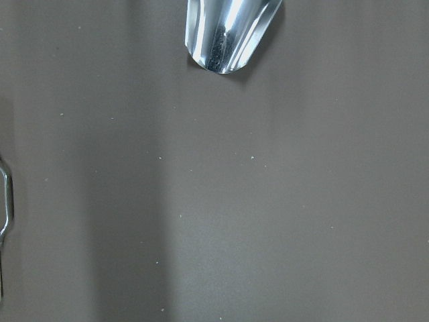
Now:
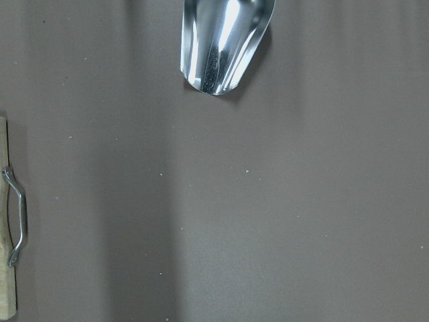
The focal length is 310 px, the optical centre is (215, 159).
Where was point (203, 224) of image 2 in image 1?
[203, 212]
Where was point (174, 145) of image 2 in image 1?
[175, 127]
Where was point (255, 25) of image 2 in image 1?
[267, 1]
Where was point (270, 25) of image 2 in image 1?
[283, 0]
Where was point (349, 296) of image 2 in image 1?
[351, 290]
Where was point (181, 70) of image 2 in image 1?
[186, 44]
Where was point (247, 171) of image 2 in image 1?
[252, 157]
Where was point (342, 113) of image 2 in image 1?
[355, 99]
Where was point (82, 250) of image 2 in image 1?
[73, 236]
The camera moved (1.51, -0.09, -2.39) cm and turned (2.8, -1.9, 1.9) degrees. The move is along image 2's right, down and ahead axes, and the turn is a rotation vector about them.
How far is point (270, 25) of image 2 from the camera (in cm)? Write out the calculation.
Same point in image 1: (283, 0)
Lens distortion: small
Without the rotation = (283, 0) rotated by (-2.8, 1.9, -1.9) degrees = (287, 15)
Disparity in x = 287 - 270 = 17 px
Pixels from centre = 287 - 215 = 72 px
Depth = (focal length * move right - pixels from centre * move ahead) / disparity = (310 * 1.51 - 72 * (-2.39)) / 17 = (468.1 - (-172.08)) / 17 = 640.18 / 17 = 37.7 cm
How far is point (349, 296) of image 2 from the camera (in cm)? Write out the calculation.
Same point in image 1: (351, 290)
Lens distortion: small
Without the rotation = (351, 290) rotated by (-2.8, 1.9, -1.9) degrees = (371, 306)
Disparity in x = 371 - 349 = 22 px
Pixels from centre = 371 - 215 = 156 px
Depth = (focal length * move right - pixels from centre * move ahead) / disparity = (310 * 1.51 - 156 * (-2.39)) / 22 = (468.1 - (-372.84)) / 22 = 840.94 / 22 = 38.2 cm
